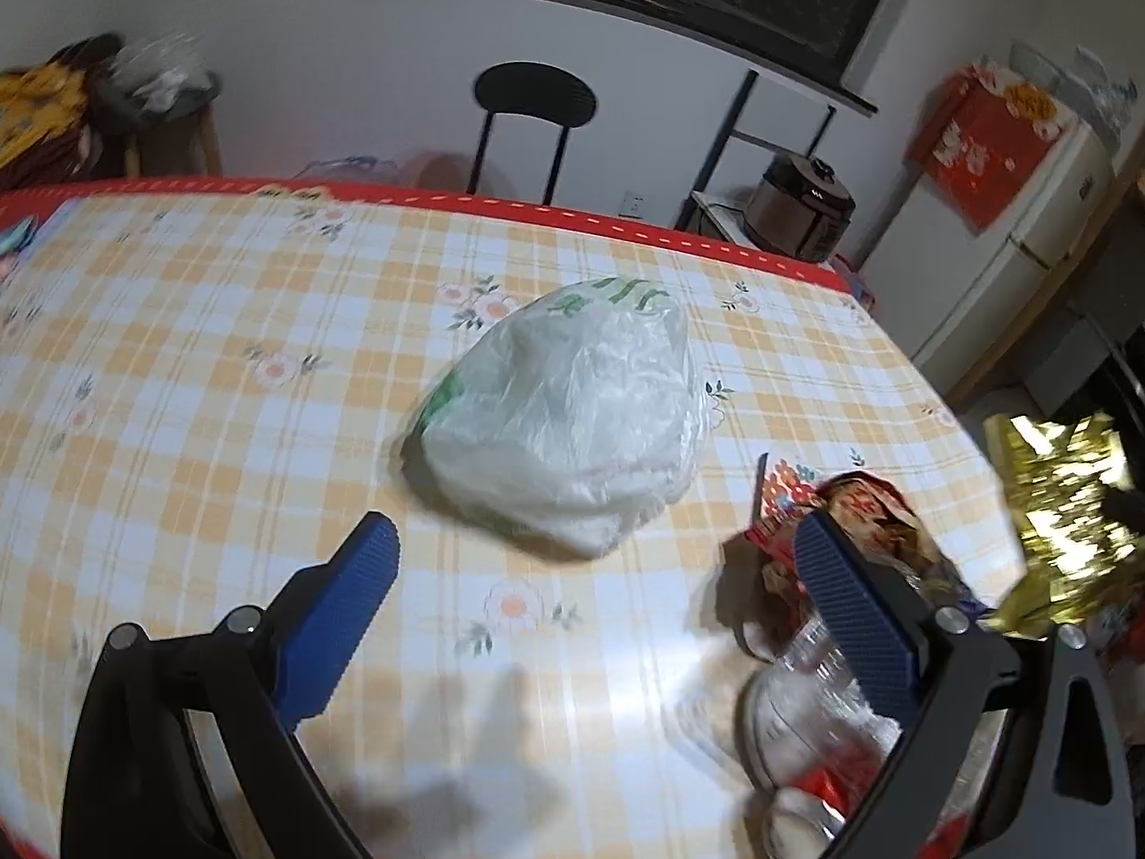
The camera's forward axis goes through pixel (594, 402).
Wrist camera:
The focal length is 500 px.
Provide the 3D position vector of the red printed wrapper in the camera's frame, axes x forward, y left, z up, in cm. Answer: (27.6, -17.8, -8.2)
